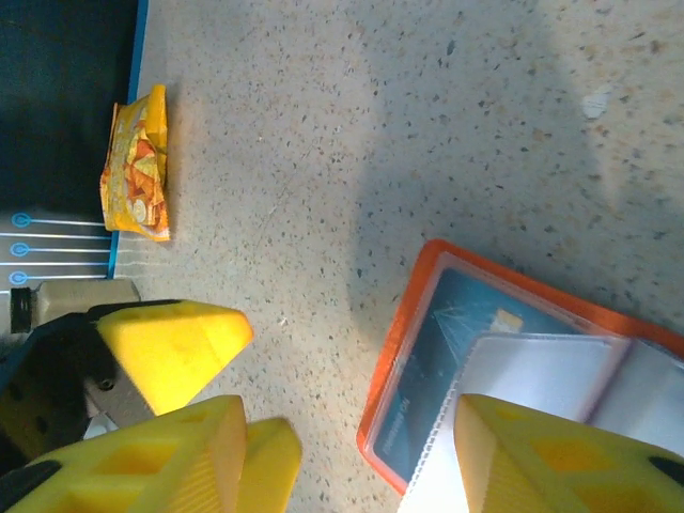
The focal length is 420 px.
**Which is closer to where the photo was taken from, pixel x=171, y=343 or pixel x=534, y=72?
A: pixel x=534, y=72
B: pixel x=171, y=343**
A

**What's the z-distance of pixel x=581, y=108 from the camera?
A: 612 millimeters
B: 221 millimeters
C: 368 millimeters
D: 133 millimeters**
D

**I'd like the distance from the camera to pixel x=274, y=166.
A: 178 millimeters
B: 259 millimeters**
B

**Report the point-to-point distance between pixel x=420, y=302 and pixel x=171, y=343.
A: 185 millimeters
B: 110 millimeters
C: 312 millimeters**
B

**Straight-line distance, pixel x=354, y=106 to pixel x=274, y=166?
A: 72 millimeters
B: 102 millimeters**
A

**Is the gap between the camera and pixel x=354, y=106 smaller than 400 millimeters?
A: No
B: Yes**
B

